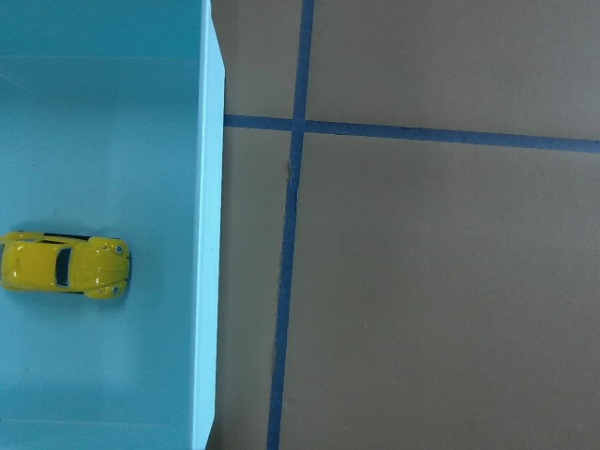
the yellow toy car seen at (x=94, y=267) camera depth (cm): 33.3
